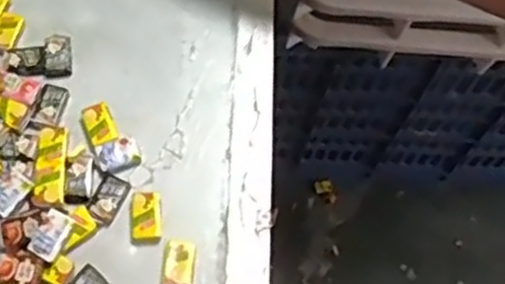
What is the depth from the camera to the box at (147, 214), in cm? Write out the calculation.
Edges: (145, 191), (146, 243)
Actual size across the line of sight: about 3.0 cm
Size in the image = sqrt((146 - 145)^2 + (243 - 191)^2) = 52 px
Focal length: about 690 px
Depth = focal length * actual size / size in the image = 690 * 3.0 / 52 = 39.8 cm
